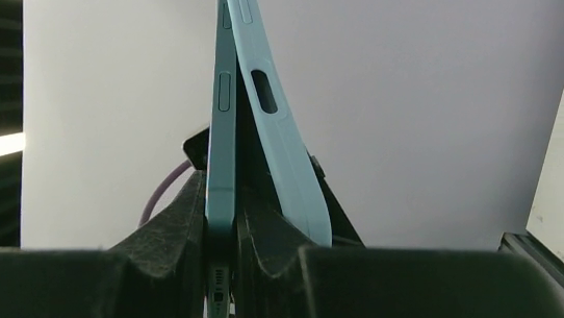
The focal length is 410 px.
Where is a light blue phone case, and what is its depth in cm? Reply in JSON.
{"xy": [302, 202], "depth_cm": 10.9}
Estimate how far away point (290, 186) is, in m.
0.11
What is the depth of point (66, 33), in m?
0.77
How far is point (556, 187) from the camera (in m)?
0.53
